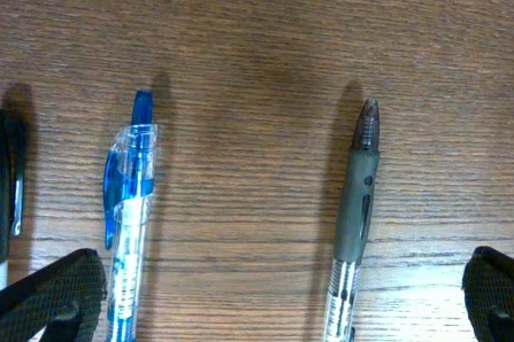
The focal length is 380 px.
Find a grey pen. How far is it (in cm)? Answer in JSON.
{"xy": [357, 196], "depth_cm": 12.6}
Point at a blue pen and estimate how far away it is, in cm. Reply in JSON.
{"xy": [132, 154], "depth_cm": 11.6}
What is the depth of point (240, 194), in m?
0.13
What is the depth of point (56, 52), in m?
0.12
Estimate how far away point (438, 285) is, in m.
0.15
